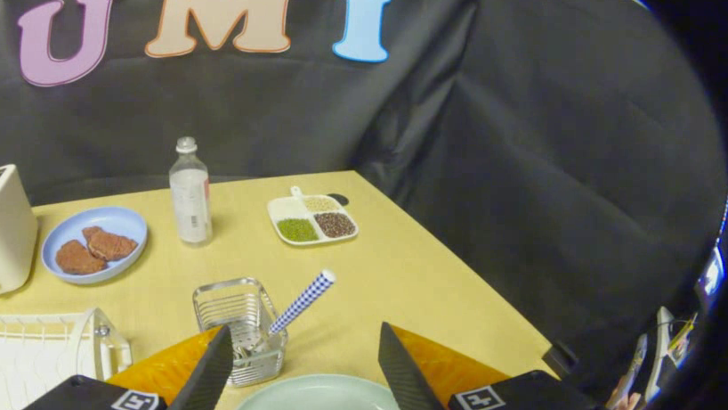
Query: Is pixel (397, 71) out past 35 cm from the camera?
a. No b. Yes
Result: b.
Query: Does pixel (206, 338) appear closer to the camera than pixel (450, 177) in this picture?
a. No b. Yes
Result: b.
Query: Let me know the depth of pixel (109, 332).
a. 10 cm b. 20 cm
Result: b.
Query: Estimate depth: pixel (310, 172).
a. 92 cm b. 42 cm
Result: a.
